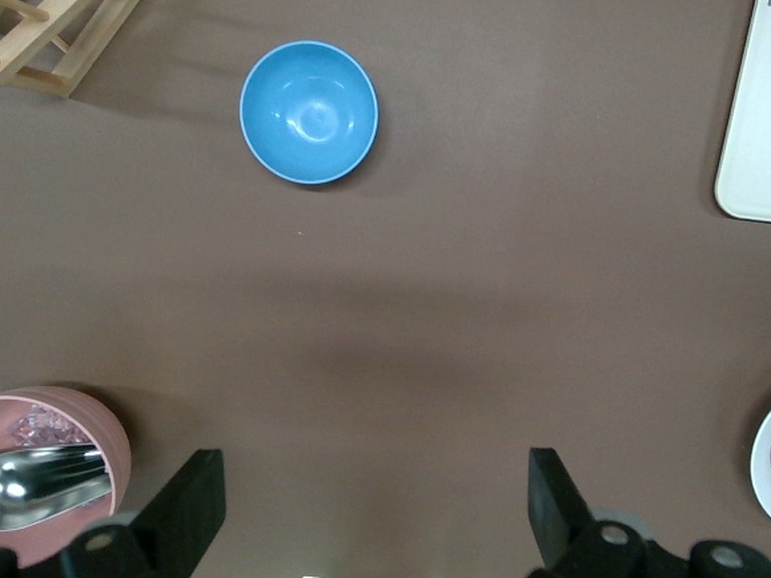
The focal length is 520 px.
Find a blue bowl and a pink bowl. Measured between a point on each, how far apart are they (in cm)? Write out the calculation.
Blue bowl: pixel (309, 111), depth ≈ 53.2 cm
Pink bowl: pixel (40, 541), depth ≈ 57.7 cm
Gap across the image ≈ 56.5 cm
Depth gap = 57.7 - 53.2 = 4.5 cm
Straight-line distance = √(gap across the image² + depth gap²) = √(56.5² + 4.5²) = 56.7 cm
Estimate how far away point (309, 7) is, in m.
0.528
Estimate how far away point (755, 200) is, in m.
0.554
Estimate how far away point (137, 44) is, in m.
0.537
